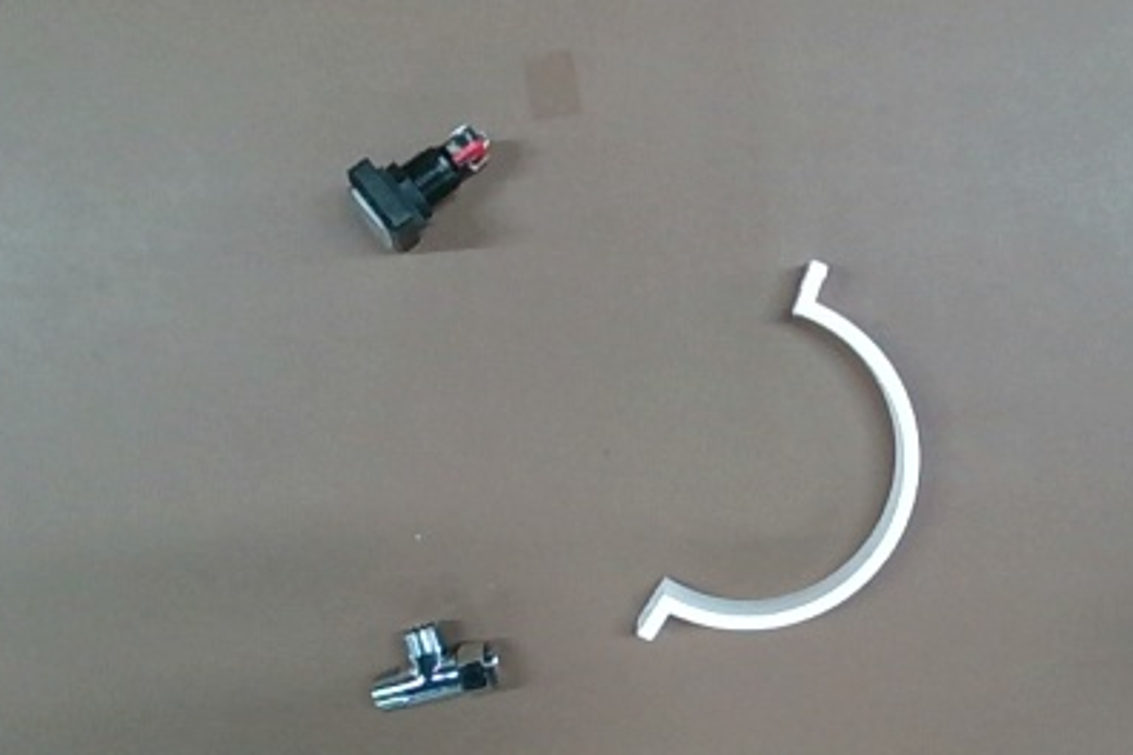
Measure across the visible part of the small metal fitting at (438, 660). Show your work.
Physical span: about 5.6 cm
Edge pixels: (385, 672), (493, 648)
Span in pixels = sqrt((493 - 385)^2 + (672 - 648)^2) = 111 px
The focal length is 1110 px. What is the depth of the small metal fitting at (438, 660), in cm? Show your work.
Depth = focal length * physical span / span in pixels = 1110 * 5.6 / 111 = 56.0 cm
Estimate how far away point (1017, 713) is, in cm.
55.2
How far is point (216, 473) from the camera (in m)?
0.534
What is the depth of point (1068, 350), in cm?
53.4
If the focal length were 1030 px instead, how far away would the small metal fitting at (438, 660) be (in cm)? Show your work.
Depth = focal length * physical span / span in pixels = 1030 * 5.6 / 111 = 52.0 cm
